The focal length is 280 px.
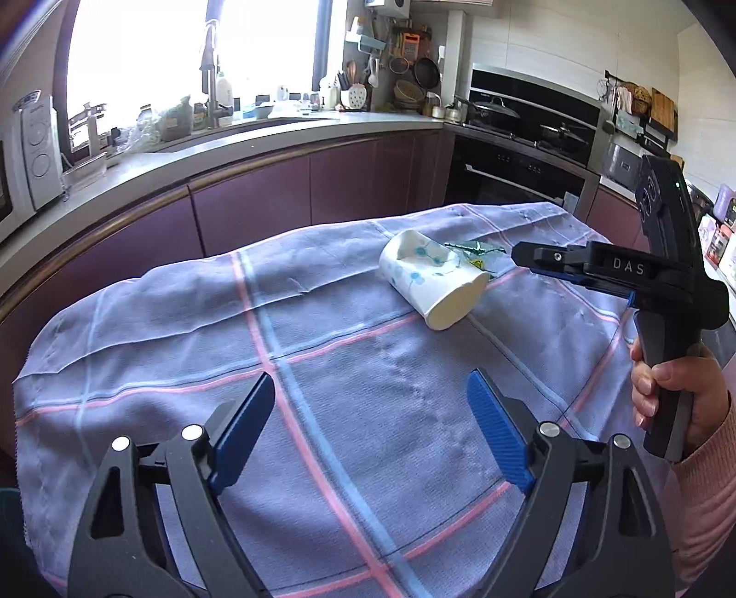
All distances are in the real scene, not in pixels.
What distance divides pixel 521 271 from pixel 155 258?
580 millimetres

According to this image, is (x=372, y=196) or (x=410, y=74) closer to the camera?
(x=372, y=196)

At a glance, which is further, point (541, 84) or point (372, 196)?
point (541, 84)

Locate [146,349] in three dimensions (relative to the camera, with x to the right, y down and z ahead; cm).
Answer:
(-17.4, 4.0, 16.5)

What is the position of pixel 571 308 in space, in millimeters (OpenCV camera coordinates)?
(223, 13, 259)

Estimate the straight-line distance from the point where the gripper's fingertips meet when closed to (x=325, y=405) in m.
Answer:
0.053

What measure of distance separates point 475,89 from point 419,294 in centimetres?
193.2

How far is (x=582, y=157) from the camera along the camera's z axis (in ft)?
3.666

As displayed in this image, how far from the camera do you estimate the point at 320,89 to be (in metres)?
1.271

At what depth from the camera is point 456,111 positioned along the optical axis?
147.2 centimetres

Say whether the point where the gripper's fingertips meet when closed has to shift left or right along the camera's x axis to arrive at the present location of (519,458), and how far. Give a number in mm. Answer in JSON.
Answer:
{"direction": "right", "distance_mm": 44}

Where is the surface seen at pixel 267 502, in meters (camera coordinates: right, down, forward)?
(-0.053, 0.105, 0.109)

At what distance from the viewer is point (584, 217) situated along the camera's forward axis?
1.129m

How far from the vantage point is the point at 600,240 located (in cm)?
43.7

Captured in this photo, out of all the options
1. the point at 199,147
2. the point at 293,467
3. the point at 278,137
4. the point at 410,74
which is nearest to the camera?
the point at 293,467

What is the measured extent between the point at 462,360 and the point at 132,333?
266 millimetres

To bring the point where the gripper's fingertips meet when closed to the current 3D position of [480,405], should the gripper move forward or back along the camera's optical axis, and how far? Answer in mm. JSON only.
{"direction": "back", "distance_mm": 30}

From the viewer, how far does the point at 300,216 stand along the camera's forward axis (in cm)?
72.1

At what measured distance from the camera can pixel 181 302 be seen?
0.669 ft

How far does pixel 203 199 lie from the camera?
17.75 inches

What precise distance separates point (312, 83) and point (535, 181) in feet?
4.457

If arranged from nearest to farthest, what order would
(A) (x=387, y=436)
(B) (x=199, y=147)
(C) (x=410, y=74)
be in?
(A) (x=387, y=436)
(B) (x=199, y=147)
(C) (x=410, y=74)

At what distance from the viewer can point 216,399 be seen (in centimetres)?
15.2

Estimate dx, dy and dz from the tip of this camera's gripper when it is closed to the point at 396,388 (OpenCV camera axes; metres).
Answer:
(0.017, 0.025, 0.047)

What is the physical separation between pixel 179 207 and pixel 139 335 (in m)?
0.351

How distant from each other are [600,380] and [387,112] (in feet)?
5.695
